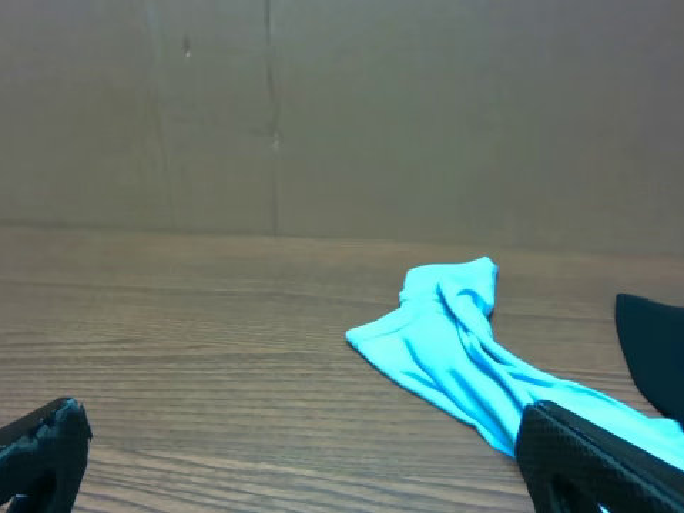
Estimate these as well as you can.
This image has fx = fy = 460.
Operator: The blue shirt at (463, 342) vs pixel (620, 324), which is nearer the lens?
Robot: The blue shirt at (463, 342), it seems.
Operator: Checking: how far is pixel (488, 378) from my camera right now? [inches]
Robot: About 13.9 in from the camera.
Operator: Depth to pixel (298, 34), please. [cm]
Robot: It's about 52.9 cm away.
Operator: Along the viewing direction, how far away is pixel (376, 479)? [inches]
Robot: I'd say 11.7 in.
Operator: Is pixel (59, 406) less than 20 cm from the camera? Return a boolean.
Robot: True
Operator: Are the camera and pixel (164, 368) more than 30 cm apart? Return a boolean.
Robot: True
